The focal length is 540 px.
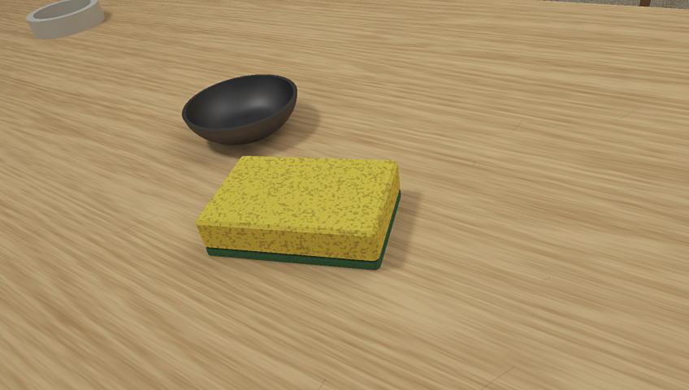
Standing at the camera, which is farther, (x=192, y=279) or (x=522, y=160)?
(x=522, y=160)

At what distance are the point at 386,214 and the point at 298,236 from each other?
1.96 inches

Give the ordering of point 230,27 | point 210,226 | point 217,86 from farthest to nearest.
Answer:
point 230,27 → point 217,86 → point 210,226

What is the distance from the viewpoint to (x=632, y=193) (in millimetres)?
310

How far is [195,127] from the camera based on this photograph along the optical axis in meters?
0.393

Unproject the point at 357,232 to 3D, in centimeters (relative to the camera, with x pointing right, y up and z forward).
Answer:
(0.7, -1.9, 27.7)

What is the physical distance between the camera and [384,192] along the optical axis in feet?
0.985

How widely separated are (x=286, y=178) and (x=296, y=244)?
49 millimetres

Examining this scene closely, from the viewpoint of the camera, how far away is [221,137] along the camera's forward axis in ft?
1.282

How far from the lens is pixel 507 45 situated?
494 mm

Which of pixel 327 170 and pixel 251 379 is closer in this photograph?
pixel 251 379

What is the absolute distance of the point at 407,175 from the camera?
0.355 metres

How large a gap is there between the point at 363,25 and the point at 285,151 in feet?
0.811

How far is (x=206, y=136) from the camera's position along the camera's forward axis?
396 millimetres

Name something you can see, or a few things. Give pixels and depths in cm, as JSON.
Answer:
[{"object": "sponge", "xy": [304, 211], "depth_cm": 29.6}]

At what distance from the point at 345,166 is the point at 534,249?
0.116 meters

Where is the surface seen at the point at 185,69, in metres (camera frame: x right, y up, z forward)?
(-0.164, 0.129, 0.559)

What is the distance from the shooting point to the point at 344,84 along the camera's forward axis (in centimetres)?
47.7
